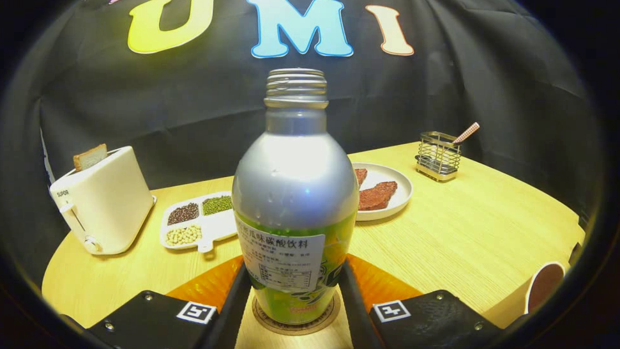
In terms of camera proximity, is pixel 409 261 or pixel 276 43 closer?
pixel 409 261

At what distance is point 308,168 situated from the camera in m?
0.079

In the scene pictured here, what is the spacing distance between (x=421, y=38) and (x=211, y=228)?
105.9 centimetres

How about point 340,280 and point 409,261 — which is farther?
point 409,261

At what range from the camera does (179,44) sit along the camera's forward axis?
1.197 feet

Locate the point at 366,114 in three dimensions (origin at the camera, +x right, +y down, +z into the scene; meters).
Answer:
(0.193, -0.234, 0.668)

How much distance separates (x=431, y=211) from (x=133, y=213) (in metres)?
0.512

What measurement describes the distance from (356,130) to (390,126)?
0.515 feet

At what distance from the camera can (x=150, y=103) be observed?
399 millimetres

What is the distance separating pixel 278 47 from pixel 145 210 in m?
0.572

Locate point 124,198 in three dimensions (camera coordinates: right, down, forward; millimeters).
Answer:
(-305, 46, 242)

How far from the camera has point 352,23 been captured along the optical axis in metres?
0.525

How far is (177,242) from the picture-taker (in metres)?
0.247

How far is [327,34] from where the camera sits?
0.516 metres

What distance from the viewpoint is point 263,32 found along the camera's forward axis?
0.447 m

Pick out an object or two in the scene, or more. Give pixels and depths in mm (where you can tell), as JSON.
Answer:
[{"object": "round coaster", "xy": [296, 330], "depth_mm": 127}, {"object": "wire holder", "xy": [438, 156]}, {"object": "pale wooden table", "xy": [476, 236]}, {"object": "toaster", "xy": [101, 201]}, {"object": "plate", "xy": [401, 194], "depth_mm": 344}, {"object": "cup", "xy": [544, 286]}]

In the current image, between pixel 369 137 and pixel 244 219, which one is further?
pixel 369 137

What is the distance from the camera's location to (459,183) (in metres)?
0.378
